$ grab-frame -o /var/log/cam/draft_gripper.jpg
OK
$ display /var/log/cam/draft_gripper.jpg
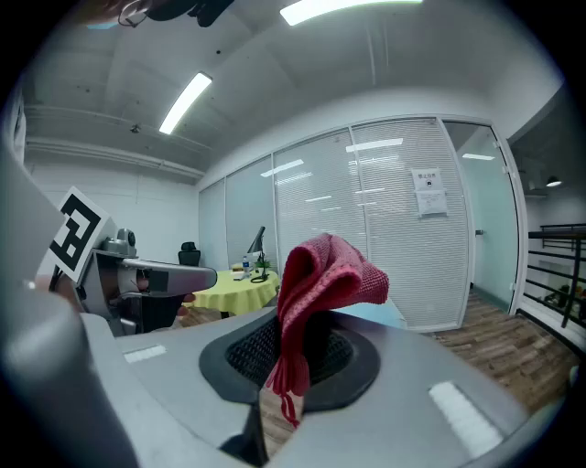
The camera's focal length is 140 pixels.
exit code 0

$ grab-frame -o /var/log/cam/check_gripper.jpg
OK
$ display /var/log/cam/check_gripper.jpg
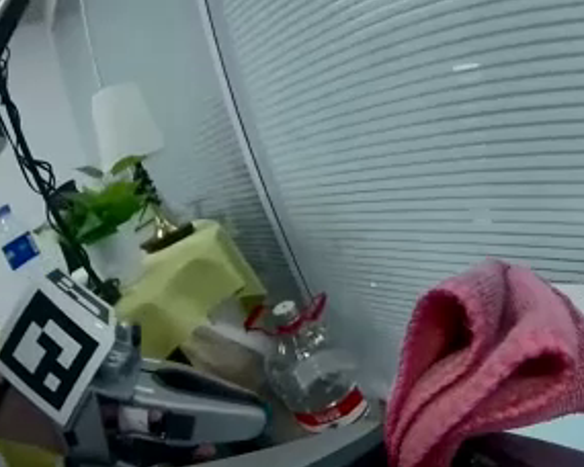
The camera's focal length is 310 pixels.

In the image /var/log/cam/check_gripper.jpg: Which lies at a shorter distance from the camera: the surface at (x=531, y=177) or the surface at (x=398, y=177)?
The surface at (x=531, y=177).
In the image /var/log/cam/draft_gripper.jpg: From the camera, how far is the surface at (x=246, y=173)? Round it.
Around 2.0 meters.
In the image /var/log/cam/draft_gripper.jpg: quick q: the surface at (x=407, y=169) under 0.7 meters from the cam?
No.
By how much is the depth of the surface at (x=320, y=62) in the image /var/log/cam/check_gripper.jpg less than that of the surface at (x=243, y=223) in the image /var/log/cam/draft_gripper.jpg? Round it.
1.5 meters.
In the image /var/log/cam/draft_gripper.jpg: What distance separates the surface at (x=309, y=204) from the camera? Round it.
Around 1.6 meters.
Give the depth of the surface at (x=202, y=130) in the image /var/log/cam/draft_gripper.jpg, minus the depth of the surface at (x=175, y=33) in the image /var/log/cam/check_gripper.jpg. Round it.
1.4 meters.
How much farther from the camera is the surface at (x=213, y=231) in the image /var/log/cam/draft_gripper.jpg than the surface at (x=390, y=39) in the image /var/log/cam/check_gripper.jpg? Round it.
2.0 meters.
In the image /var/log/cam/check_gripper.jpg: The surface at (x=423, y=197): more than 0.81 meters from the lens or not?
No.
